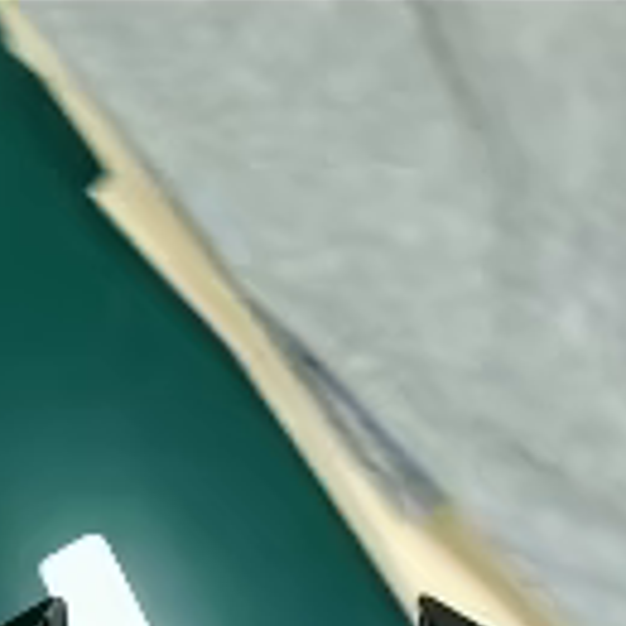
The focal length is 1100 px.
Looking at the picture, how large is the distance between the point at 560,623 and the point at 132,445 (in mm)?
157

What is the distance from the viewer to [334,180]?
1.304ft

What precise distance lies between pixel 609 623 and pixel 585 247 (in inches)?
4.95

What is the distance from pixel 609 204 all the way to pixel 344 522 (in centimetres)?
14.0

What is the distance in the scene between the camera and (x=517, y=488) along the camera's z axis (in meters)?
0.373

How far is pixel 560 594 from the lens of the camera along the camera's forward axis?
36.6 cm

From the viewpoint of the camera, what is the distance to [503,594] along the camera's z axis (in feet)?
1.208

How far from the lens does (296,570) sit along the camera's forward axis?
37.3cm

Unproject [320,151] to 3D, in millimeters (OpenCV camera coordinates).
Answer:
(2, -56, 399)

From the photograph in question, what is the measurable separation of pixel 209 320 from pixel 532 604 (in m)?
0.146

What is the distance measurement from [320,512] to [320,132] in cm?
13.3

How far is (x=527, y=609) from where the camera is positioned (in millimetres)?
367

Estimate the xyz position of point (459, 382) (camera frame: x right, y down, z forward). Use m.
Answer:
(0.050, 0.024, 0.384)

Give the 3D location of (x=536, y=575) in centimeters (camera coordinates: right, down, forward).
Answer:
(7.4, 8.7, 36.8)

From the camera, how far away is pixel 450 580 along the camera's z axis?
1.212ft

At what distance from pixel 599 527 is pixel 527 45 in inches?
6.56

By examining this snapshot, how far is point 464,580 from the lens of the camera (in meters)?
0.370

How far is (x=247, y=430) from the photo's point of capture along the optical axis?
38.2 centimetres
